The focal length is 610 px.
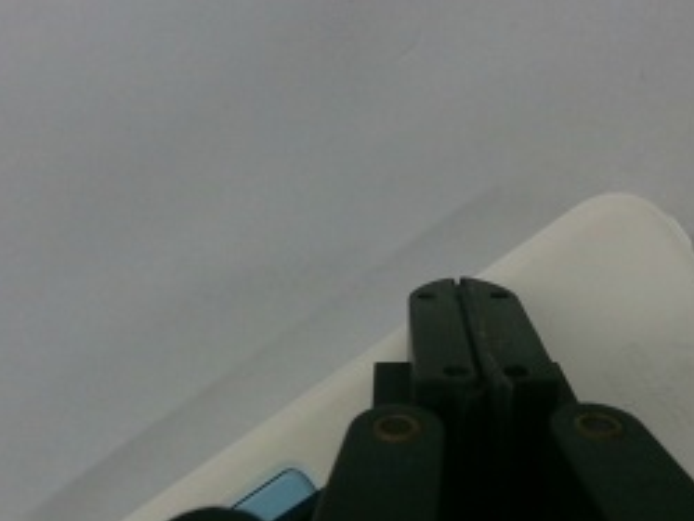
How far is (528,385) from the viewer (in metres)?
0.073

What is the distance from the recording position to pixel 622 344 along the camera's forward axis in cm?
10.7

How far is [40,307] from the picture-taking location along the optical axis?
0.526 feet

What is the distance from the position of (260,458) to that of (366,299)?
4.6cm

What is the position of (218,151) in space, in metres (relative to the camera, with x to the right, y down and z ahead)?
(-0.031, -0.027, 0.156)

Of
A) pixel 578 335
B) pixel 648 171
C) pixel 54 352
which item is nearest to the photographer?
pixel 578 335

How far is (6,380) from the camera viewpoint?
16.0 cm

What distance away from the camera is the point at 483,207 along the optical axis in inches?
5.63

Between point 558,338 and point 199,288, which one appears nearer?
point 558,338

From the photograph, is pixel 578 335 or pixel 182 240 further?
pixel 182 240

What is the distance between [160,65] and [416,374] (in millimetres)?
119

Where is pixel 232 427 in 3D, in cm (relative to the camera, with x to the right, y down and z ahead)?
(-2.7, 4.0, 14.8)

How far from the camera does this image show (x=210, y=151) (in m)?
0.156

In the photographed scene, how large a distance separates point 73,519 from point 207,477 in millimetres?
58

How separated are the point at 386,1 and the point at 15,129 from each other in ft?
0.330

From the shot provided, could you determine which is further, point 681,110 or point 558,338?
point 681,110

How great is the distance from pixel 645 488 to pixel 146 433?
125 mm

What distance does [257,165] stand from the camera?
0.505 feet

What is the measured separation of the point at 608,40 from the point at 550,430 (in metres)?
0.111

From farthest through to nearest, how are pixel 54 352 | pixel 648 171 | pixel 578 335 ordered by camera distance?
pixel 54 352 → pixel 648 171 → pixel 578 335

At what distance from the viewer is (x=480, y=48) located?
0.147 m

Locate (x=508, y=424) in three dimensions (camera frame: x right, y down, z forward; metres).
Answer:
(0.020, 0.021, 0.073)

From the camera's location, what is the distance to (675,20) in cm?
13.9
